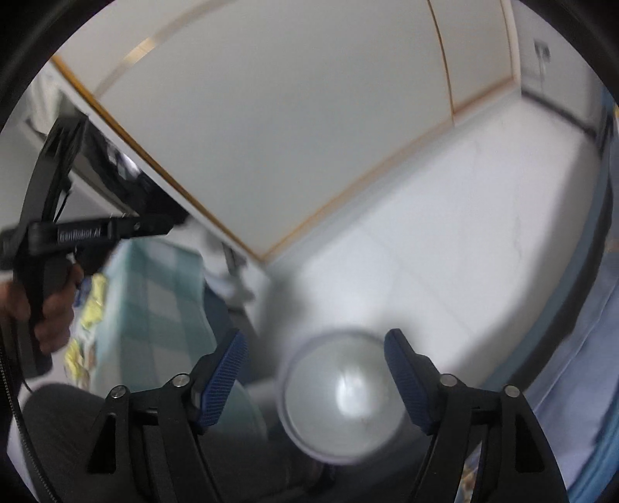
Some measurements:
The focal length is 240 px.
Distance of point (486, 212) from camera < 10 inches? No.
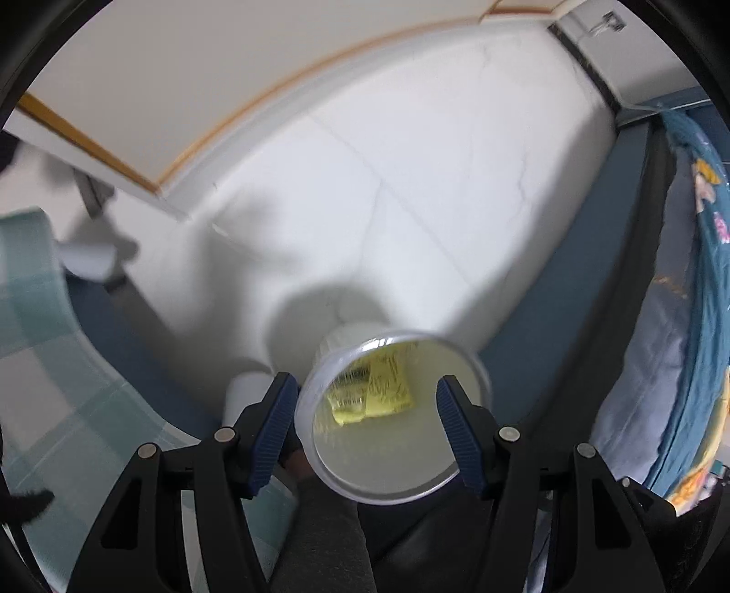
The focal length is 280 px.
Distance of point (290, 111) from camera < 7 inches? No.
